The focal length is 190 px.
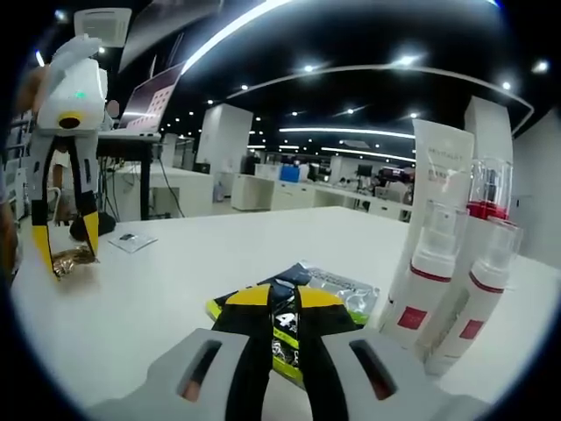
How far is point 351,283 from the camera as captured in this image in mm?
228

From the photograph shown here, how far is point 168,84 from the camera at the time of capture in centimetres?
36.3

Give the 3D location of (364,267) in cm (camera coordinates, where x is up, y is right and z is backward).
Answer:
(-11.0, 14.6, -30.3)

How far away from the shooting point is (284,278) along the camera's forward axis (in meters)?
0.211

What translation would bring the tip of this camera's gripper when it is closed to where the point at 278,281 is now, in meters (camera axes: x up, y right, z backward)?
(-0.032, -0.018, -0.074)

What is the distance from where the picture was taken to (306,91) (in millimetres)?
3291

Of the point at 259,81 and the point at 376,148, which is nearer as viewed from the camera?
the point at 259,81

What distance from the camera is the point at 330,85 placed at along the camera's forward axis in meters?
2.892

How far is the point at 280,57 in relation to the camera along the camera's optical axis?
7.410 ft

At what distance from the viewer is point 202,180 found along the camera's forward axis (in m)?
1.809

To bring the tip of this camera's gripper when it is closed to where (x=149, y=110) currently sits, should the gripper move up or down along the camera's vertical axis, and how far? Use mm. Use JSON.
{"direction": "up", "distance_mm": 328}

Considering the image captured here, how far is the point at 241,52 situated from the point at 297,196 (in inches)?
101.29

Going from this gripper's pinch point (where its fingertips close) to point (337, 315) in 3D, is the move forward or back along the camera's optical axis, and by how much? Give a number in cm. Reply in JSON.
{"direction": "back", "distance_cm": 5.0}

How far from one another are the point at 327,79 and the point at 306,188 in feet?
6.864

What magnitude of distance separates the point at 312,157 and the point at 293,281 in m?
4.776

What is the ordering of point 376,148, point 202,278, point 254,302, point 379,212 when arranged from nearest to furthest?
point 254,302 < point 202,278 < point 379,212 < point 376,148

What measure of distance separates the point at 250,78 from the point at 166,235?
371.6 cm

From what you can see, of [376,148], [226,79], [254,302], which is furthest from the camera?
[376,148]

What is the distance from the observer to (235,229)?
1.331ft

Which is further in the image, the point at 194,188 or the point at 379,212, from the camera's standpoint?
the point at 379,212

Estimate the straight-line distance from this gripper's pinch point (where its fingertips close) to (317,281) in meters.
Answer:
0.109

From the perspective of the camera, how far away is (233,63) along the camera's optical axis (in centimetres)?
248.9

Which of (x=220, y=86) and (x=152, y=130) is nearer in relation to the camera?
(x=152, y=130)

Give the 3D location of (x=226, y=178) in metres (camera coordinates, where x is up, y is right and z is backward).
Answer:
(0.627, -1.287, -3.994)

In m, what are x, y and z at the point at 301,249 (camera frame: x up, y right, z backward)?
(-0.084, 0.033, -0.356)

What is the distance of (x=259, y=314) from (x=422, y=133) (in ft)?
0.540

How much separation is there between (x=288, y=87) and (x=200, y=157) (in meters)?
2.713
